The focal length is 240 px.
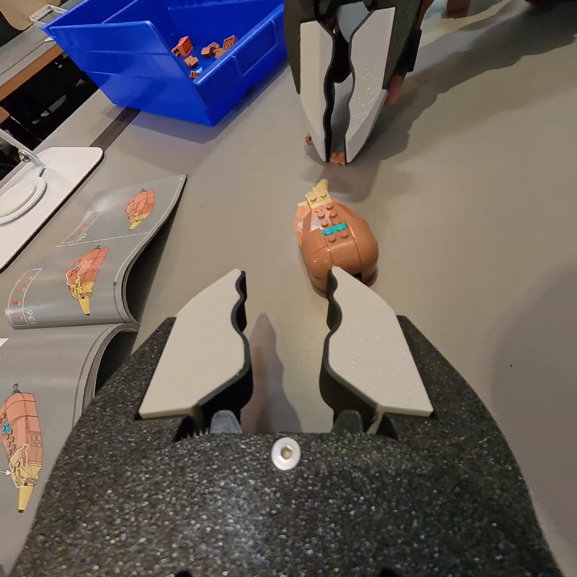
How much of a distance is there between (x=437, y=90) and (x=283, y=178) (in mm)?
176

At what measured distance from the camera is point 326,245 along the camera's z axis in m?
0.15

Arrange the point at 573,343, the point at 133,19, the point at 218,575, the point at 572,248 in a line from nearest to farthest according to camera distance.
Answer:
1. the point at 218,575
2. the point at 573,343
3. the point at 572,248
4. the point at 133,19

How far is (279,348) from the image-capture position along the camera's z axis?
0.530 ft

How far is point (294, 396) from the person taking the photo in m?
0.15

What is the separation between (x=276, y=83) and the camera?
0.32 meters

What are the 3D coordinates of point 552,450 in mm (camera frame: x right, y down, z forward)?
(120, 74, 110)

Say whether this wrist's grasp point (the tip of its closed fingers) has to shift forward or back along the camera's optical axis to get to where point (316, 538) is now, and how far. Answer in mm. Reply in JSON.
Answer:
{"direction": "back", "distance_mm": 105}

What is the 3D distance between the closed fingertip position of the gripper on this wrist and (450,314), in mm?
101

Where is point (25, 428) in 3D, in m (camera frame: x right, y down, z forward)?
(-0.172, 0.092, 0.158)

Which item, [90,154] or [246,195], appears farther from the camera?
[90,154]

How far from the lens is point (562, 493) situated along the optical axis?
0.10m

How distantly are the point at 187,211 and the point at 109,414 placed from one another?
0.23m

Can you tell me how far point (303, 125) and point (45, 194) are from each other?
35.5cm

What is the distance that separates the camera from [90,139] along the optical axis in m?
0.38

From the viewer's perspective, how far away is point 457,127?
211 millimetres

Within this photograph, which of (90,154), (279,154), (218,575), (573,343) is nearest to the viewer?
(218,575)

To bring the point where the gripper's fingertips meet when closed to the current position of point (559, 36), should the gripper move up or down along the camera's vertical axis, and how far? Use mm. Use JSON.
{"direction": "up", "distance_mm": 232}

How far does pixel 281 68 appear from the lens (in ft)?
1.11

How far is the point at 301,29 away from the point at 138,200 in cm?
22.2

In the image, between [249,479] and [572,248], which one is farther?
[572,248]

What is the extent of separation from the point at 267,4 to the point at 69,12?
28.2cm

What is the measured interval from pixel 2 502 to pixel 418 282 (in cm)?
29.9

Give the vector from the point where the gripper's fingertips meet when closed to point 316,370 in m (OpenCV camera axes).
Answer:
(0.018, 0.060, 0.006)

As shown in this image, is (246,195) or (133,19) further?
(133,19)

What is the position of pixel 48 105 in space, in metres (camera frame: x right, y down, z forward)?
(-1.311, -1.003, 1.323)

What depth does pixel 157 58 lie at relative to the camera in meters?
0.25
